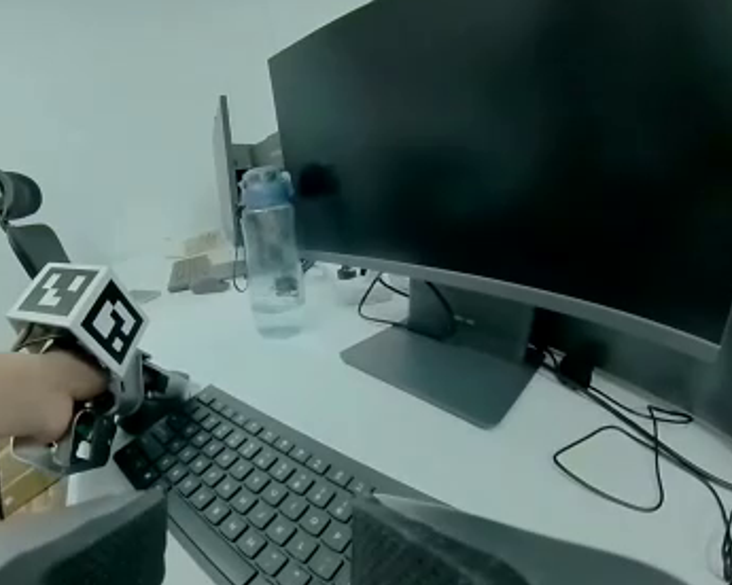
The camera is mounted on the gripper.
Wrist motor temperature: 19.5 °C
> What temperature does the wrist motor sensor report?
The wrist motor sensor reports 19.5 °C.
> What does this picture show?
It shows a white desk with a computer monitor, a keyboard and a water bottle, seen from a gripper's camera while a hand holds a device with black-and-white markers.
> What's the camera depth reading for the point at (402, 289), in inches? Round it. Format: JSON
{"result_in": 26}
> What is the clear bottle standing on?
The clear bottle is standing on the white desk.
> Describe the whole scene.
A large dark monitor stands on a white desk, with a black keyboard in front and loose black cables to the right. A clear bottle with a blue lid stands near the monitor's left side, and another monitor is behind it. On the left, a hand holds a device topped with a cube of black-and-white markers, and the gripper's own fingers show along the bottom edge.
